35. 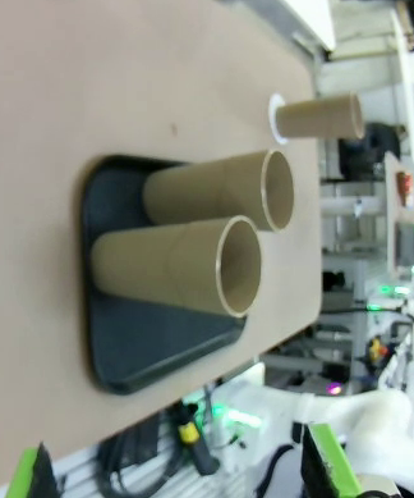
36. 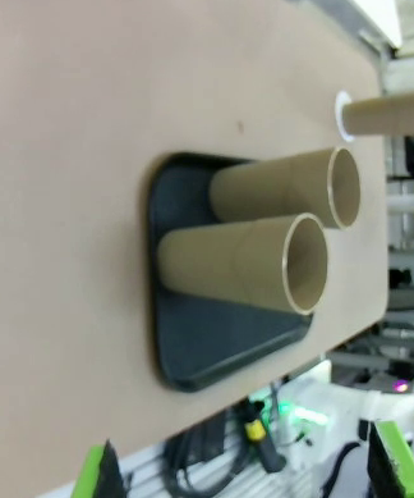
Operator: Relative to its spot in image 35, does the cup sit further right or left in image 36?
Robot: Right
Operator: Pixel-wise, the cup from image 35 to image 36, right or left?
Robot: Right
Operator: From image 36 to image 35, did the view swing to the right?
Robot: Yes
